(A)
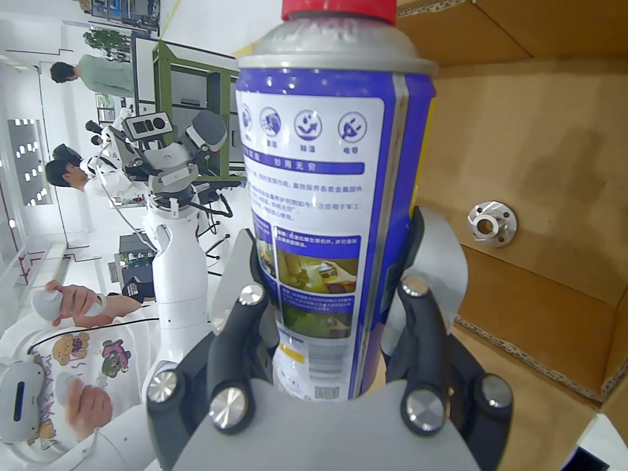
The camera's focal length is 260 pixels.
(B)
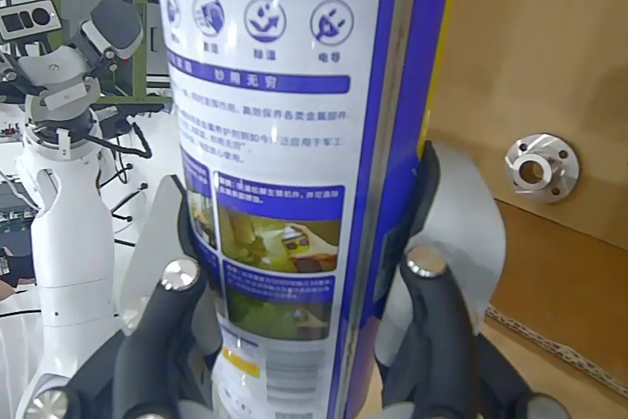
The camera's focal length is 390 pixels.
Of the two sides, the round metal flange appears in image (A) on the right.
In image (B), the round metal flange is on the right.
